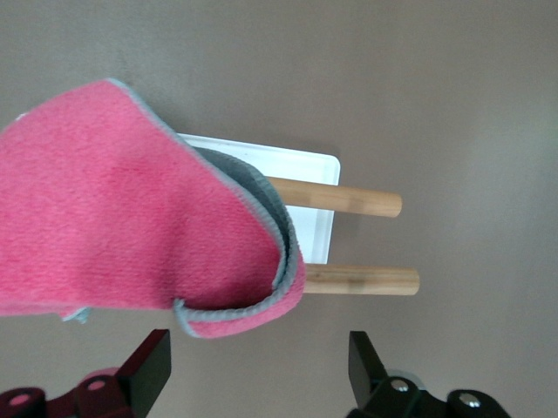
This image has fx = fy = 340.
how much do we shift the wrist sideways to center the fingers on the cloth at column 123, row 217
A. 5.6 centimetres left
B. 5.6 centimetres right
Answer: A
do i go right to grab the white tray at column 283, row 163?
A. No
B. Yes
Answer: B
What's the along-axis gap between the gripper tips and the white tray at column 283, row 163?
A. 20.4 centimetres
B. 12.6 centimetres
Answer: B
